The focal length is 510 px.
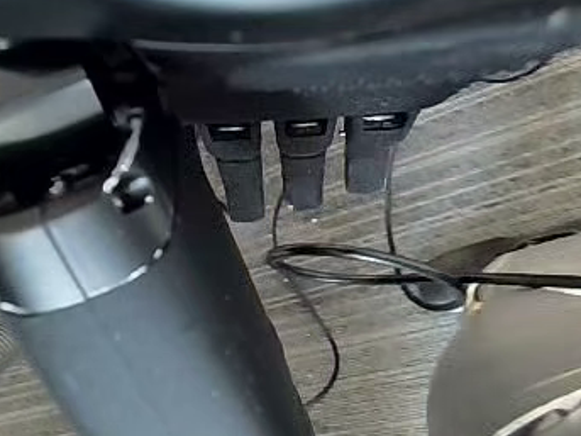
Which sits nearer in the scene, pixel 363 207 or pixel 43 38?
pixel 43 38

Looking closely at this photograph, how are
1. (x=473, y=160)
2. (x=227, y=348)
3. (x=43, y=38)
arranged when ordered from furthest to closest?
(x=473, y=160) > (x=227, y=348) > (x=43, y=38)

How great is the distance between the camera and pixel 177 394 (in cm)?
7.5

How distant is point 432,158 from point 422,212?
0.063 metres

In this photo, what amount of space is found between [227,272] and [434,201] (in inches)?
21.90

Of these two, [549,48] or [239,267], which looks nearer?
[549,48]

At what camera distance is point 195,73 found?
0.223ft

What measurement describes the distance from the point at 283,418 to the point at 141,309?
40mm

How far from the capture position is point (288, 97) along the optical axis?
0.246 feet

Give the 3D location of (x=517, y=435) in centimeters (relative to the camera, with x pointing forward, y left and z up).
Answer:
(21.6, -9.3, -9.0)

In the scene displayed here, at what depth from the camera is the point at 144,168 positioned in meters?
0.067

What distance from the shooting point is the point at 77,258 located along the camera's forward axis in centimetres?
6.2

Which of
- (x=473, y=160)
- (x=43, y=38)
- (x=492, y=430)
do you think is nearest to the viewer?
(x=43, y=38)

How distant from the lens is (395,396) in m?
0.658

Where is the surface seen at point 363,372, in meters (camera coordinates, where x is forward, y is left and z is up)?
(0.668, -0.094, -0.204)

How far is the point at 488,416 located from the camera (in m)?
0.234

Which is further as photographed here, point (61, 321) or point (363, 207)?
point (363, 207)

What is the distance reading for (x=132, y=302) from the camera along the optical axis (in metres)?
0.068

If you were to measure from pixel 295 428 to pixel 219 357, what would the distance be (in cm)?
2.9

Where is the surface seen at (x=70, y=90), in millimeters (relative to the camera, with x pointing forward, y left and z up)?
(62, 28, 16)

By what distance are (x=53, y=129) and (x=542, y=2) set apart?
0.191 feet

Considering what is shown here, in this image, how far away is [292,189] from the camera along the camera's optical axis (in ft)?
0.512
